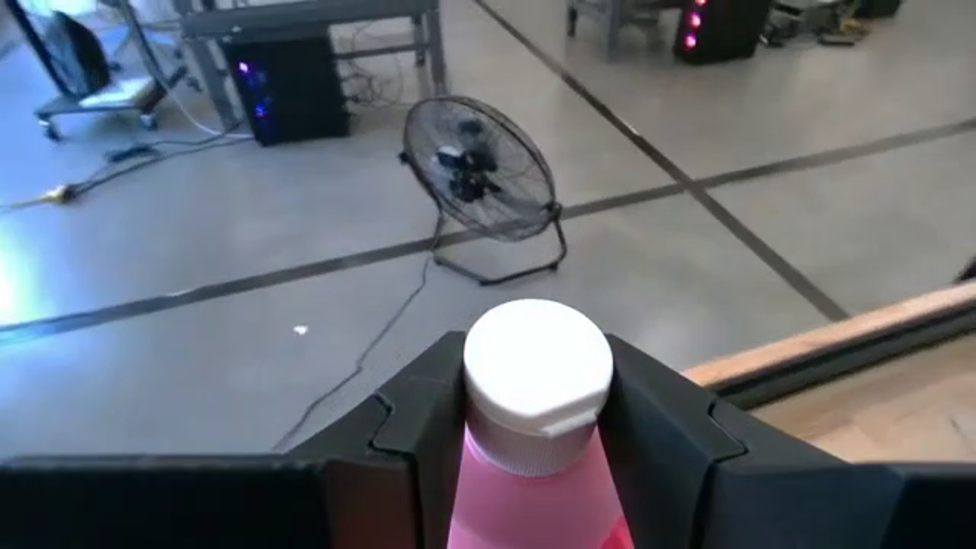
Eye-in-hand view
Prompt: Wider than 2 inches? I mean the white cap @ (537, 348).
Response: No.

